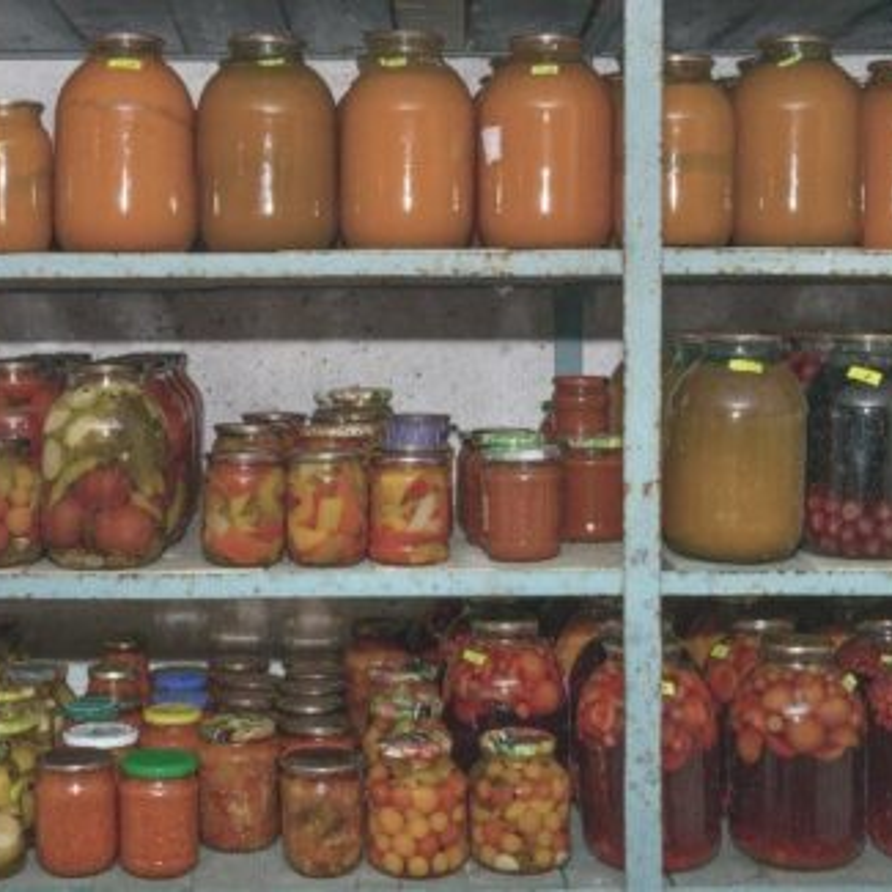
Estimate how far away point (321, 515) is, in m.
1.885
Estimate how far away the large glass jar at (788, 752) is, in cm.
189.2
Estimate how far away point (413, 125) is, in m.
1.889
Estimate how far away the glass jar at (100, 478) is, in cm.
188.5
